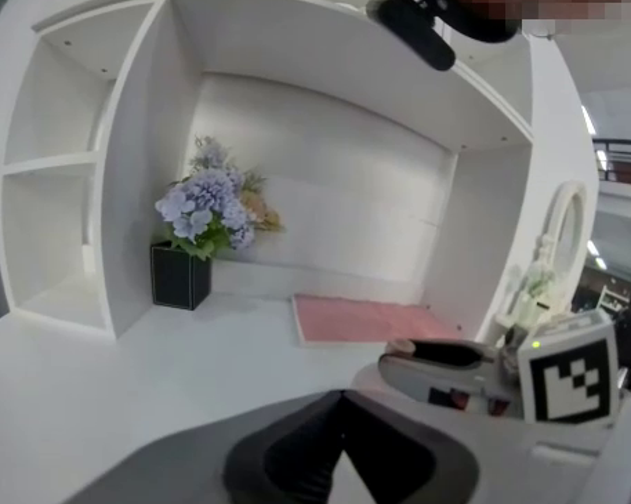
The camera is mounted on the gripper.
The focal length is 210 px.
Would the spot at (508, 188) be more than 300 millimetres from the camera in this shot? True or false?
true
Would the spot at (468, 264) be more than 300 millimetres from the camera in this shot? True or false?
true
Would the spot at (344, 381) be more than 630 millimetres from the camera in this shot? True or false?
false
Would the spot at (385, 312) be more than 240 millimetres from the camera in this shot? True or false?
true
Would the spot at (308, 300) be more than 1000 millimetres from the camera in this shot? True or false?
false
